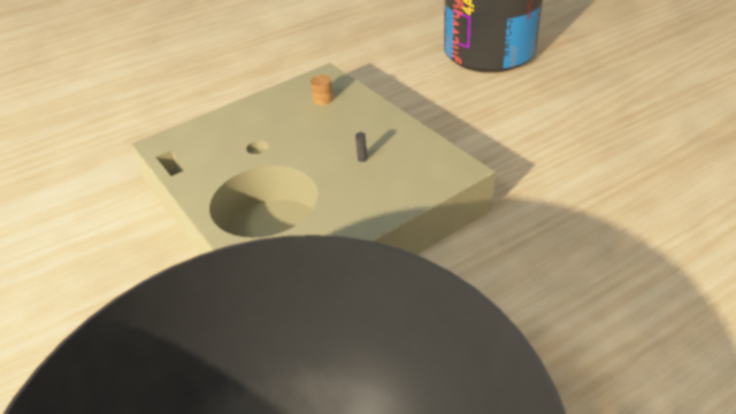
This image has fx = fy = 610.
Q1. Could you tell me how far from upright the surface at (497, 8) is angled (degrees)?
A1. 0

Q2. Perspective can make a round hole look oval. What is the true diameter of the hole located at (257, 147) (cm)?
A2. 1.0

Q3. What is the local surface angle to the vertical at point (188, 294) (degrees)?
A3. 6

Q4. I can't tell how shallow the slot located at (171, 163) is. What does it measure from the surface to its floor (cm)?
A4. 1.0

